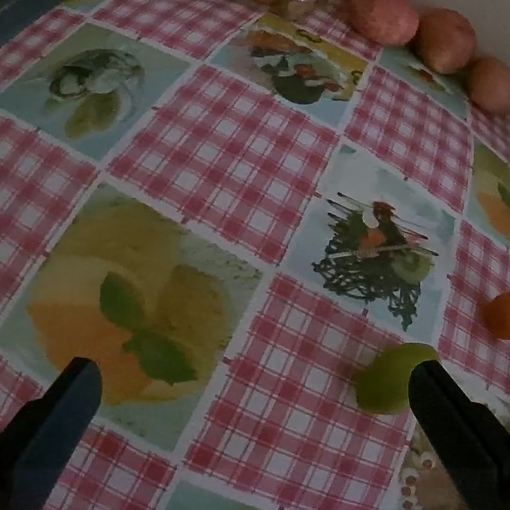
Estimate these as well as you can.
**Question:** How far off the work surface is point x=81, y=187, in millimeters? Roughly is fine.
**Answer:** 0 mm

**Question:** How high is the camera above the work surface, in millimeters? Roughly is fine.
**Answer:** 197 mm

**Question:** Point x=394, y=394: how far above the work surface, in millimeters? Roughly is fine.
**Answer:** 27 mm

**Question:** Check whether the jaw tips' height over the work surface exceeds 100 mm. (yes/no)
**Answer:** no

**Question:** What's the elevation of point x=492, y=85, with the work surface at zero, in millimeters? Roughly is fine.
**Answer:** 36 mm

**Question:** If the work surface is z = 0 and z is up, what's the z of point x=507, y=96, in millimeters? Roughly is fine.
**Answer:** 38 mm

